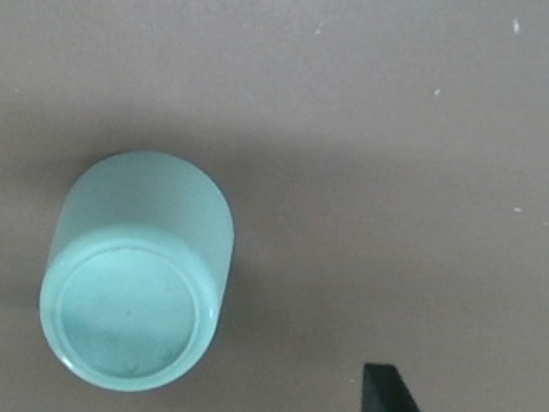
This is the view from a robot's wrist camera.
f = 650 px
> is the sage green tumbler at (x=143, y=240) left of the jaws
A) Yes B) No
A) Yes
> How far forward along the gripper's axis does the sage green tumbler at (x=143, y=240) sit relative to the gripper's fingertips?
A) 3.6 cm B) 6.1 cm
A) 3.6 cm
